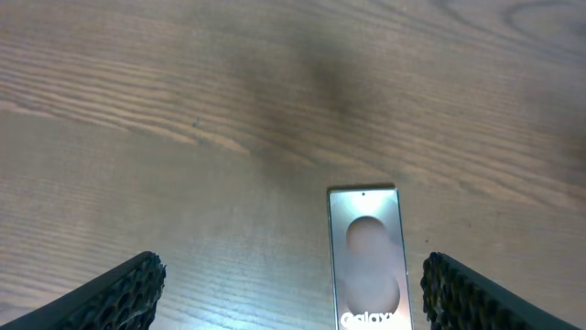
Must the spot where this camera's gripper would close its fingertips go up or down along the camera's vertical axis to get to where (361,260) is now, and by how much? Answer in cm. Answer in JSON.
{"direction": "down", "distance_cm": 6.4}

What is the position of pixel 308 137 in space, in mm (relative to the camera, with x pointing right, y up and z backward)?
(14, 31, -339)

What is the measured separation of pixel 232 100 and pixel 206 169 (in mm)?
84

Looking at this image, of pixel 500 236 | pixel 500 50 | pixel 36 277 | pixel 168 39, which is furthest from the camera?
pixel 500 50

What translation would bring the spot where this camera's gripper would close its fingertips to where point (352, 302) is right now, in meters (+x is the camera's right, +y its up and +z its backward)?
(0.058, -0.104, -0.201)

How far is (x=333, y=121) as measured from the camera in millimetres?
345

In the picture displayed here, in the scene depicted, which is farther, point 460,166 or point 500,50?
point 500,50

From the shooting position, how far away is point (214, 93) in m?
0.343

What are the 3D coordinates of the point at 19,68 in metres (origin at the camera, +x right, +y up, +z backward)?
(-0.314, 0.110, -0.336)

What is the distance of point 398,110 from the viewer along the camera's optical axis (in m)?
0.353

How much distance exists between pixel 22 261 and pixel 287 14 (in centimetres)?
39.5

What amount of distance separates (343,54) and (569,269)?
1.154ft

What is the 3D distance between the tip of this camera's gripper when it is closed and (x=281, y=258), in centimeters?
22.4

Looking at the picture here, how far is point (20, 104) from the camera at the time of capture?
0.327m

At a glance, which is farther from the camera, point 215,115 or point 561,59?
point 561,59

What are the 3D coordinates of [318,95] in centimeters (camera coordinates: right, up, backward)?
(2.7, 8.2, -35.1)

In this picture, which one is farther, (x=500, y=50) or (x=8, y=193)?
(x=500, y=50)

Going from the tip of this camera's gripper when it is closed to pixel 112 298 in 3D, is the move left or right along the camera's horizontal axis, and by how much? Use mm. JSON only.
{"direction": "left", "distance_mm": 43}

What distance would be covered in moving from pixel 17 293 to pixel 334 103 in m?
0.379

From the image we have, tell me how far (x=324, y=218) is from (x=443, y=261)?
235 millimetres

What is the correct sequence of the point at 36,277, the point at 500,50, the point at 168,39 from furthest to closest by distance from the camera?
the point at 500,50 > the point at 168,39 > the point at 36,277

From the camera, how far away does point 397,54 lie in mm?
369

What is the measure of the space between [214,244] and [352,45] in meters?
0.284

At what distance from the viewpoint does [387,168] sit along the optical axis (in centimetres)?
33.7

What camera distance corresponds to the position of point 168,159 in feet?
1.064

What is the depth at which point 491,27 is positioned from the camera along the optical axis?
38.6 cm

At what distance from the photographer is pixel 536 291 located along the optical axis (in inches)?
12.51
